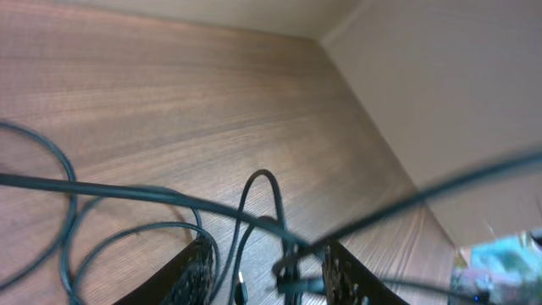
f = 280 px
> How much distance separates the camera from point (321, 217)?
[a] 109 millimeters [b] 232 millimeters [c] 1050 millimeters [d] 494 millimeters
d
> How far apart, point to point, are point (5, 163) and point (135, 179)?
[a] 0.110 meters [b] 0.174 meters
a
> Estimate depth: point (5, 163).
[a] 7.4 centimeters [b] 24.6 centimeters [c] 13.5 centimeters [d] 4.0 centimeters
b
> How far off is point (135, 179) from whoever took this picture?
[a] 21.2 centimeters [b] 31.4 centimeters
b
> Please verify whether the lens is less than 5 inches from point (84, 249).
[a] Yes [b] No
b
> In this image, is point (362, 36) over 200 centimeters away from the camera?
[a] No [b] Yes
a
